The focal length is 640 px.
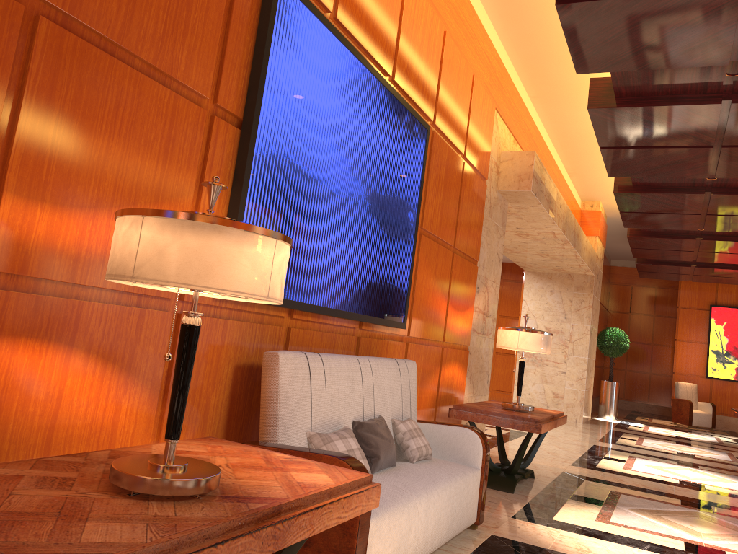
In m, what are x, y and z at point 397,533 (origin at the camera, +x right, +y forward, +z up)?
(0.12, 2.61, -1.15)

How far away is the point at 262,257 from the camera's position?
1548 mm

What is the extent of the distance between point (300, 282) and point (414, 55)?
2055 millimetres

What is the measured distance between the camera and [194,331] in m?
1.64

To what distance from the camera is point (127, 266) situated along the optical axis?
1484mm

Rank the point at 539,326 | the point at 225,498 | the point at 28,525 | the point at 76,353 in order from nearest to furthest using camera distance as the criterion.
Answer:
the point at 28,525, the point at 225,498, the point at 76,353, the point at 539,326

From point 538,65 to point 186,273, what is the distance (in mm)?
6266

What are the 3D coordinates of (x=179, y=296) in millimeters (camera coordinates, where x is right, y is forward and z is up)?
(-734, 2478, -173)

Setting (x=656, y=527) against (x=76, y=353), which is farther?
(x=656, y=527)

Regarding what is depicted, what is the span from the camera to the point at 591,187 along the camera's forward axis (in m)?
11.4

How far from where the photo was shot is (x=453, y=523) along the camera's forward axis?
3268 millimetres

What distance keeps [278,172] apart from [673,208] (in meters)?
7.30

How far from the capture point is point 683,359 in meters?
15.3

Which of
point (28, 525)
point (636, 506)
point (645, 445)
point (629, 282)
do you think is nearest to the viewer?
point (28, 525)

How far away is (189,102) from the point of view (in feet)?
7.97

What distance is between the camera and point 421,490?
298 centimetres

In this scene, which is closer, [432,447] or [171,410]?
[171,410]

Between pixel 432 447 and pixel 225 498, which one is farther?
pixel 432 447

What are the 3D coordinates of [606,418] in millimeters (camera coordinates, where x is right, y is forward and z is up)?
(5019, 13498, -3533)

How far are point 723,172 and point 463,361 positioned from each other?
365cm

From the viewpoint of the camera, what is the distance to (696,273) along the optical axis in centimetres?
1352

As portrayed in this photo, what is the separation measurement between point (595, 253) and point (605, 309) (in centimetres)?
614

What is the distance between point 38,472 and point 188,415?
95cm
